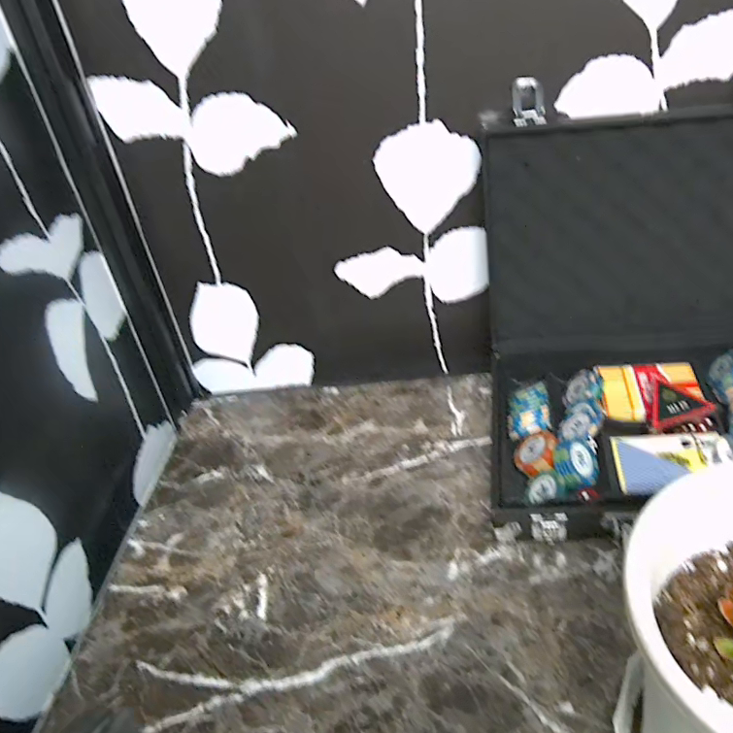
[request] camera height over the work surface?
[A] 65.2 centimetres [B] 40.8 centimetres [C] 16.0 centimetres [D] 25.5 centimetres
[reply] B
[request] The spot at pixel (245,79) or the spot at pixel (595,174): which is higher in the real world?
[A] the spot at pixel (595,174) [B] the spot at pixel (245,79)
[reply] B
